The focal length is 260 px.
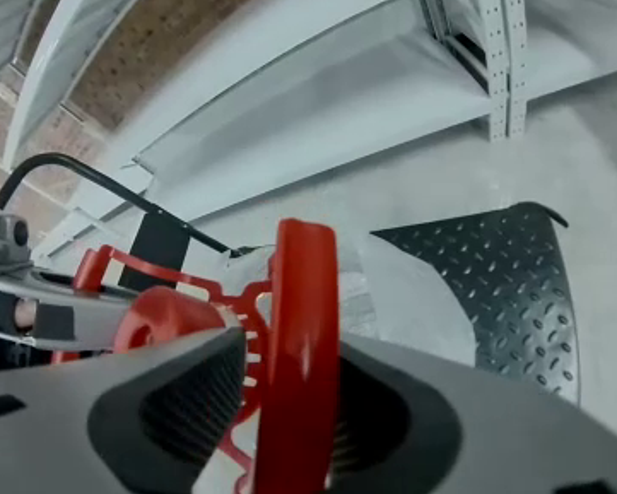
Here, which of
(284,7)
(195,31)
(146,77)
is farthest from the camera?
(146,77)

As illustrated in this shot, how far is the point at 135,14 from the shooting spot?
2.429 feet

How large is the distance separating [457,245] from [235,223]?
96.6 centimetres

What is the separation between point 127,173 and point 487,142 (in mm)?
2147

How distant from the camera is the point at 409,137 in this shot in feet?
2.430

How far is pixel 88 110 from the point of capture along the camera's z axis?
1.168m

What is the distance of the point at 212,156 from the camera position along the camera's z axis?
4.097 feet

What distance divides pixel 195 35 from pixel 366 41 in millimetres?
818

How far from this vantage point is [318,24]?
0.440m

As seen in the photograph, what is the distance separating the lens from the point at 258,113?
3.892ft

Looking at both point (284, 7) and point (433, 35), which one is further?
point (433, 35)

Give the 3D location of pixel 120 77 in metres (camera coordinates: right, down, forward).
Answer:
(-1.057, -0.941, 1.020)

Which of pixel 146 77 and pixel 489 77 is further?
pixel 146 77

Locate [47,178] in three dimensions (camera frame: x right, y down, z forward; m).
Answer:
(-2.532, -0.576, 1.684)

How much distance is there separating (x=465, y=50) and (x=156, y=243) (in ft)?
4.220

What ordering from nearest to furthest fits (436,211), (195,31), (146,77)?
(436,211)
(195,31)
(146,77)

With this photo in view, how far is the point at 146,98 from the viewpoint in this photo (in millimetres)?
1021

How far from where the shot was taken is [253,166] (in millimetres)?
1018

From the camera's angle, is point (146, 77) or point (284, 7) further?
point (146, 77)

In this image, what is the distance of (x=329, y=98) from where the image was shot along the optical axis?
0.952m

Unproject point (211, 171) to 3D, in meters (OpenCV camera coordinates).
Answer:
(-0.491, -0.376, 1.197)

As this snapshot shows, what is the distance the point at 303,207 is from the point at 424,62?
734 mm

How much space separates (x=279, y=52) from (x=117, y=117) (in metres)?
1.447
